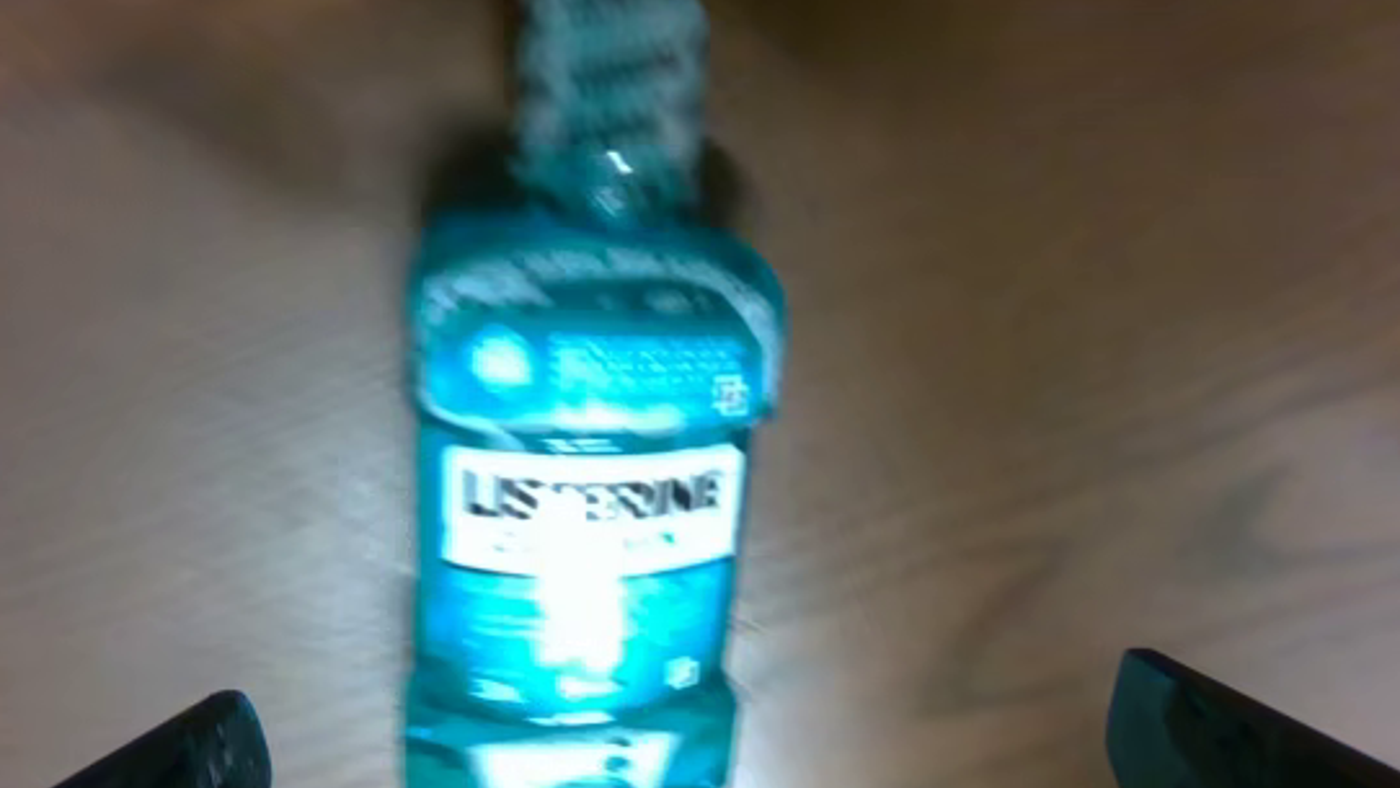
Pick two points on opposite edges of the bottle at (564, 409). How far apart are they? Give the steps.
True span: about 6.7 cm
Opposite edges: (418, 408), (769, 412)
Apparent span = sqrt((769 - 418)^2 + (412 - 408)^2) = 351 px
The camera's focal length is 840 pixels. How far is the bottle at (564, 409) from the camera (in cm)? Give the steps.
Distance from the camera = focal length * true span / apparent span = 840 * 6.7 / 351 = 16.0 cm
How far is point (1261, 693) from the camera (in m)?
0.279
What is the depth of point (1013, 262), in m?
0.202
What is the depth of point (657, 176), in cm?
14.8
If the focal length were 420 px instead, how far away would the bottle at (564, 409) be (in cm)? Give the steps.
Distance from the camera = focal length * true span / apparent span = 420 * 6.7 / 351 = 8.0 cm
